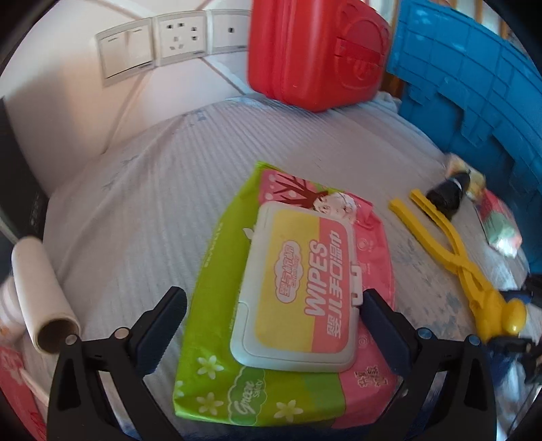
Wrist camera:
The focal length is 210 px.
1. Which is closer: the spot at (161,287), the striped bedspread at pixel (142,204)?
That's the spot at (161,287).
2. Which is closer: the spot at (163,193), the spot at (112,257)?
That's the spot at (112,257).
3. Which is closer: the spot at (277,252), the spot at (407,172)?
That's the spot at (277,252).
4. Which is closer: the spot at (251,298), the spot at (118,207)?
That's the spot at (251,298).
